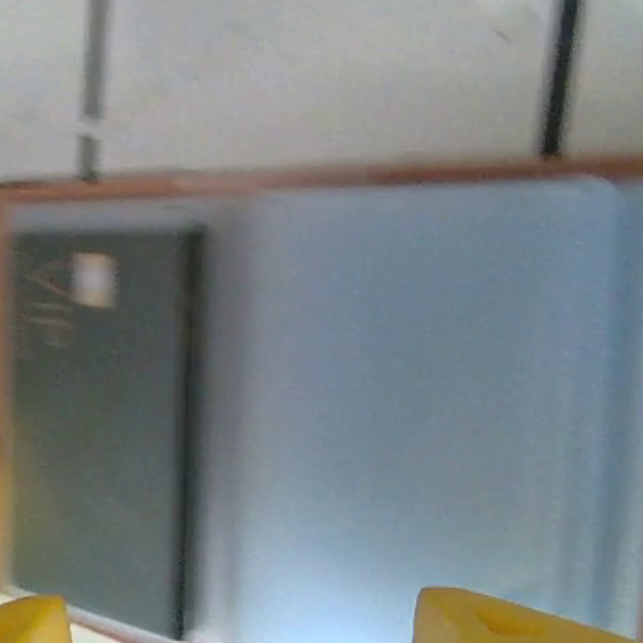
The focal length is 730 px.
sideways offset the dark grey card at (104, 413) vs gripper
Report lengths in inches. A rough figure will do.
1 inch left or so.
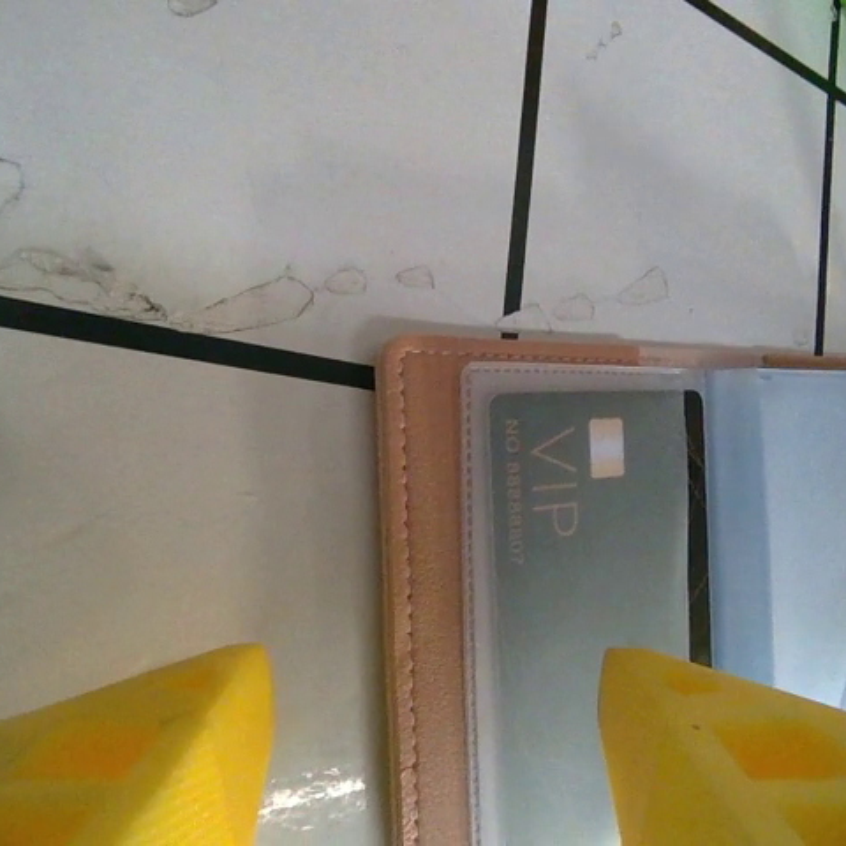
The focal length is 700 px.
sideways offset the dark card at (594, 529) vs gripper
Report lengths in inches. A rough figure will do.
1 inch right or so.
